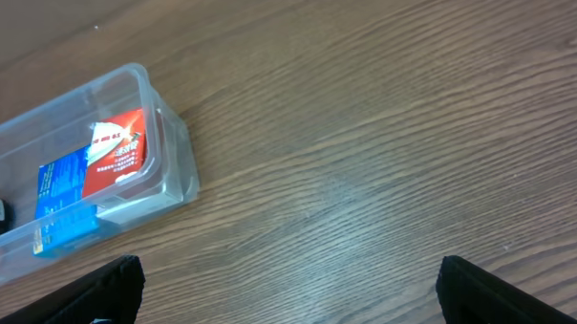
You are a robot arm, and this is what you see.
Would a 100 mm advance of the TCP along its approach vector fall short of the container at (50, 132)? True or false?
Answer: True
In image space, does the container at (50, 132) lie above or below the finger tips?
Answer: In the shot, the container at (50, 132) is above the finger tips.
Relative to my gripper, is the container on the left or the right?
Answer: Pretty sure it's left.
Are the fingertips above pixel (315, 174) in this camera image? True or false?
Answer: False.
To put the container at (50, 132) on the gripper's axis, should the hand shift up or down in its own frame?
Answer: It's down in the gripper's frame.
